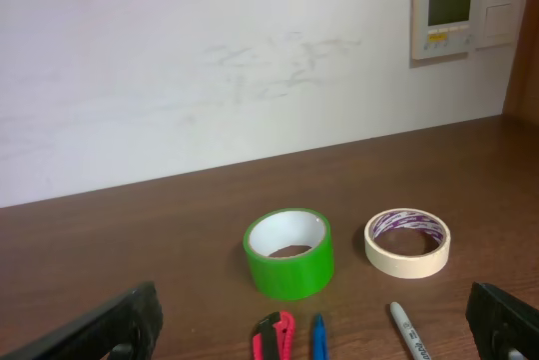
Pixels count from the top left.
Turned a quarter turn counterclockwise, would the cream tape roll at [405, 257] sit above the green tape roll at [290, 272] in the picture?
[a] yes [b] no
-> a
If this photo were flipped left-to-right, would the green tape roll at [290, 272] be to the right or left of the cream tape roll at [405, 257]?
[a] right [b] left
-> a
